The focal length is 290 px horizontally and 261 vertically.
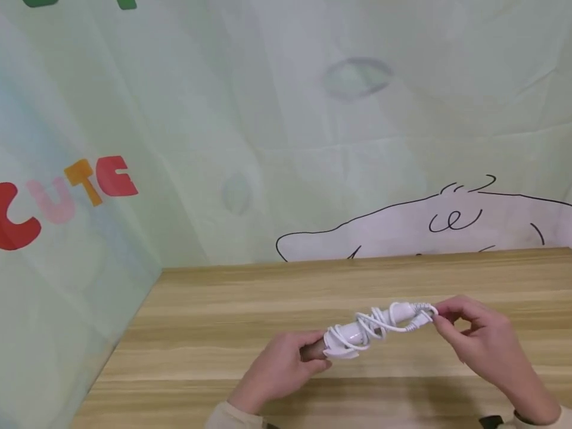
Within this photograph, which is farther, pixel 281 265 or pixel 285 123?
pixel 281 265

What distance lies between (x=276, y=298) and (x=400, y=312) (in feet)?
1.01

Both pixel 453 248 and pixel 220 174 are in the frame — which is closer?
pixel 220 174

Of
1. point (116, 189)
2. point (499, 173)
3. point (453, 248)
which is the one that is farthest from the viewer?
point (453, 248)

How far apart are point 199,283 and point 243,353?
238mm

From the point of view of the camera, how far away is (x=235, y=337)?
21.84 inches

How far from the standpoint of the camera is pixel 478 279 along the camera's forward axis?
60.0 centimetres

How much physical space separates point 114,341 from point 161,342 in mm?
94

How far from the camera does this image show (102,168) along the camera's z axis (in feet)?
1.92

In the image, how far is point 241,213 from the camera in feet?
2.15

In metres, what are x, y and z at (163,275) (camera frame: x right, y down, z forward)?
(-0.307, 0.169, 0.742)

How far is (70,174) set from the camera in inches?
20.29

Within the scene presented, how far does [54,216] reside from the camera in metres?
0.48

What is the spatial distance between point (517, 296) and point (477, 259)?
129 millimetres

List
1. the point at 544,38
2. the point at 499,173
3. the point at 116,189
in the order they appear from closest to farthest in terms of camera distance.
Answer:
the point at 544,38, the point at 499,173, the point at 116,189

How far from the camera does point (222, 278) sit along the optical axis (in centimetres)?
71.4

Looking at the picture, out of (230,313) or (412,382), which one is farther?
(230,313)

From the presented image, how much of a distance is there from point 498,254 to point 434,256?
5.39 inches

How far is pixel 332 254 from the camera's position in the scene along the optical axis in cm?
71.4

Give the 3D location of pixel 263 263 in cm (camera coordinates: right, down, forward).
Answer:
(-5.7, 13.8, 74.4)

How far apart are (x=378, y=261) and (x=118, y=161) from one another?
621mm

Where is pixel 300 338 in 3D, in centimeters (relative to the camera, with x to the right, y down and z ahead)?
(2.1, 19.2, 40.6)

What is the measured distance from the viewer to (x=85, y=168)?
0.56 m
